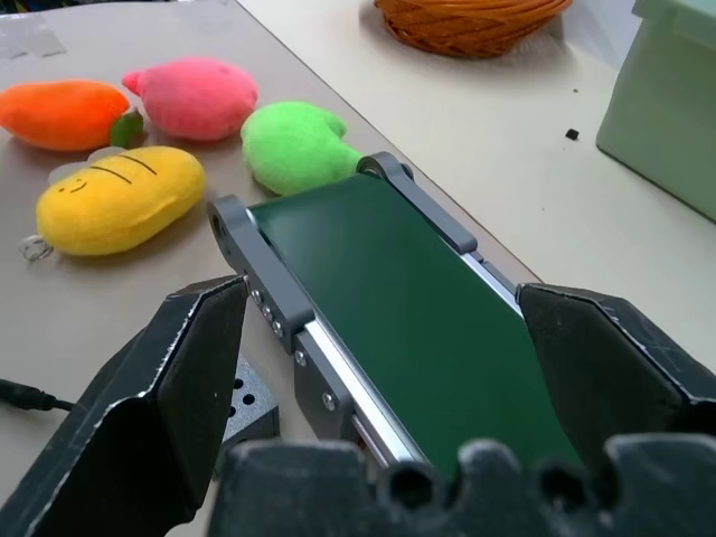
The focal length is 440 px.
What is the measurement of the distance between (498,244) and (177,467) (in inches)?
12.47

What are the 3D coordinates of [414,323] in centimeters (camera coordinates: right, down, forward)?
(2.8, 2.5, 19.9)

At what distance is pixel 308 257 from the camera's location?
221 millimetres

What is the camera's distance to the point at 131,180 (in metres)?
0.268

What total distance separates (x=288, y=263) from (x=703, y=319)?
296 millimetres

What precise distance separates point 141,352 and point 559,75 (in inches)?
23.85

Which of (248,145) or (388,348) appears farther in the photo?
(248,145)

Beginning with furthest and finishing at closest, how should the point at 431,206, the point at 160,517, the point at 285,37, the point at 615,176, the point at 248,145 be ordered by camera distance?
the point at 285,37
the point at 615,176
the point at 248,145
the point at 431,206
the point at 160,517

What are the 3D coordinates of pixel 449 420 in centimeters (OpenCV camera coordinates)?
(3.7, 5.8, 16.8)

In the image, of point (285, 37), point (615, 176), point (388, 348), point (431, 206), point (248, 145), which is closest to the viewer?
point (388, 348)

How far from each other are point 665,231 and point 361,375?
1.085ft

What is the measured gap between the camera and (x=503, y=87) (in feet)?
1.685

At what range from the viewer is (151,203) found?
0.889ft

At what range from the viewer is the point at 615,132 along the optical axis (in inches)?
14.81

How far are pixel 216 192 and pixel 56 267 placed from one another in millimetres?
117

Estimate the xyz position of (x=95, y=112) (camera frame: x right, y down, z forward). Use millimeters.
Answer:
(-195, -118, 333)

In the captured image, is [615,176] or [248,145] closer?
[248,145]

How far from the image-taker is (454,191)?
1.233ft

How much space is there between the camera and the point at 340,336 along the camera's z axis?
19.1 cm

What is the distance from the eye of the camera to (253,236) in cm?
22.0

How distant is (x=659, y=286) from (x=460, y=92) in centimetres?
29.1

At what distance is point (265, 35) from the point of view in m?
0.535

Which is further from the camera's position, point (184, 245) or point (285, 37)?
point (285, 37)
